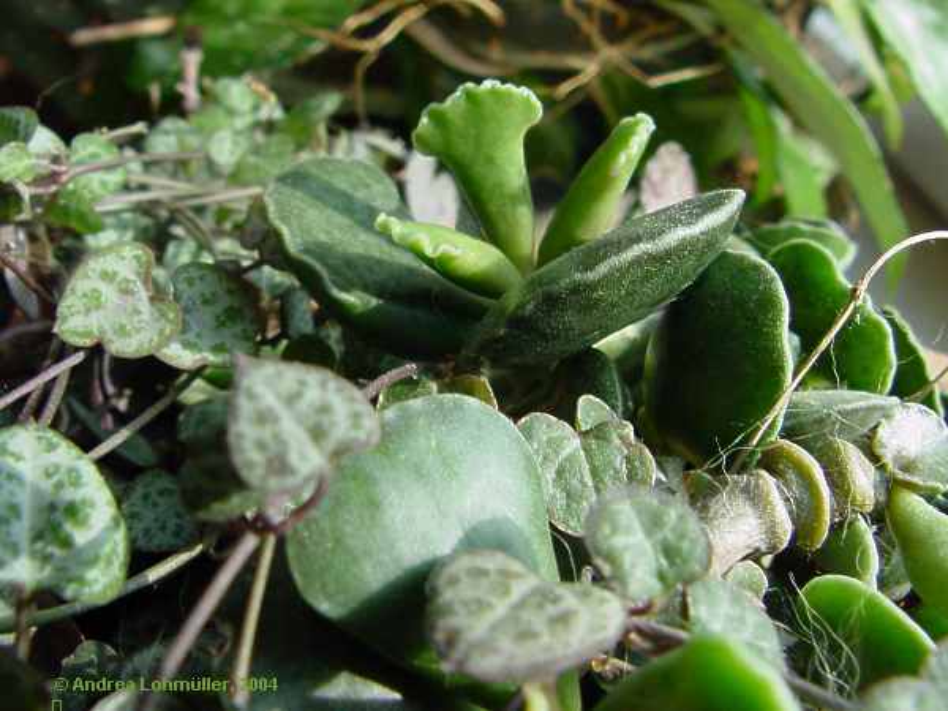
Checking: how far is the variegated heart-shaped leaf at (515, 620) from the thick green leaf at (609, 282), in meters? Return JSON.
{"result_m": 0.051}
What's the depth to the thick green leaf at (609, 282), in meters? Return JSON.
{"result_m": 0.188}
Of the rosette of leaves at (501, 252) and the variegated heart-shaped leaf at (515, 620), which one is farther from the camera? Return JSON.
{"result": "rosette of leaves"}
